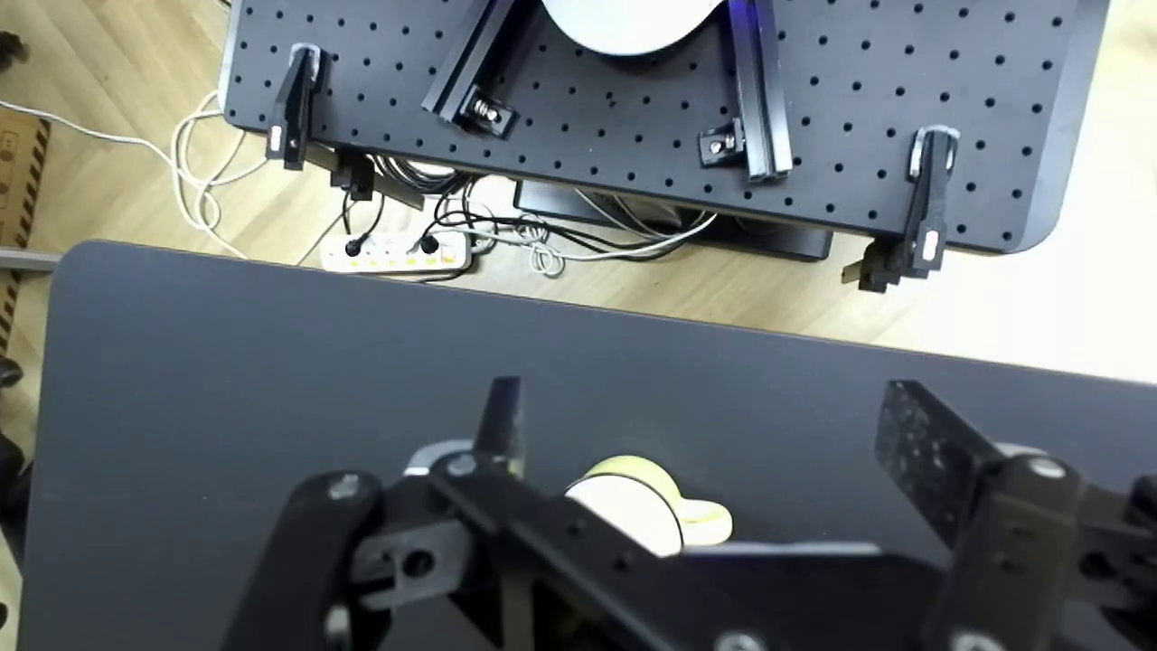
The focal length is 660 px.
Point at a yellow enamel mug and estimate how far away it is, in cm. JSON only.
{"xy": [628, 491], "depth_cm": 44.9}
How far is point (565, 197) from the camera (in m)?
1.291
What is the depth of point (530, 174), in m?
0.552
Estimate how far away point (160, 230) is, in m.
1.547
